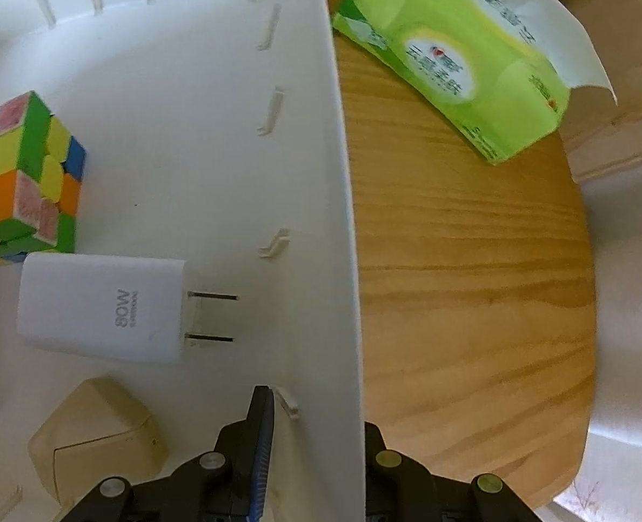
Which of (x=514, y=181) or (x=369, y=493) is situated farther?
(x=514, y=181)

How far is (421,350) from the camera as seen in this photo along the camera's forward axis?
6.10 inches

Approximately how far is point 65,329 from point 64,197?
71 mm

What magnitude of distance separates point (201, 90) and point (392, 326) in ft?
0.495

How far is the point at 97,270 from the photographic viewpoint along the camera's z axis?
78 millimetres

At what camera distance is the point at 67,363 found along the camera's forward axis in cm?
11.2

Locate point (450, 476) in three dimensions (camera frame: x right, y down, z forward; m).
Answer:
(0.077, 0.118, 0.150)

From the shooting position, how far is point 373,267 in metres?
0.155

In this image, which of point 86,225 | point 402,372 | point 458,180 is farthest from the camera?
point 458,180

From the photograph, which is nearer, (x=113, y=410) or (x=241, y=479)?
(x=241, y=479)

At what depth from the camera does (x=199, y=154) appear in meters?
0.142

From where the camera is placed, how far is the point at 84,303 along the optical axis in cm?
7.5

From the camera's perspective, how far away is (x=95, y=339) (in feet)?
0.242

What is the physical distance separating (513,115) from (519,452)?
202 mm

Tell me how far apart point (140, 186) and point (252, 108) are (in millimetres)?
65

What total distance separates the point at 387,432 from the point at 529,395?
0.105m

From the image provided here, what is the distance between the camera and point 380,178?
16.3 cm

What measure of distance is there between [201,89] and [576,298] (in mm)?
276

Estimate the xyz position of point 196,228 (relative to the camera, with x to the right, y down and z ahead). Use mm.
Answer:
(-53, -15, 136)

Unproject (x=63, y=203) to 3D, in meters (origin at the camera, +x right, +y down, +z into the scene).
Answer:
(-0.108, -0.029, 0.109)

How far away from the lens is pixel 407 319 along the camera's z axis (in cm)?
15.5

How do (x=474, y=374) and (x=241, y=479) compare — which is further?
(x=474, y=374)

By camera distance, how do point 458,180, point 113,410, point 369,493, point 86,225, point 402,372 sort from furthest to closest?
point 458,180 → point 402,372 → point 86,225 → point 113,410 → point 369,493
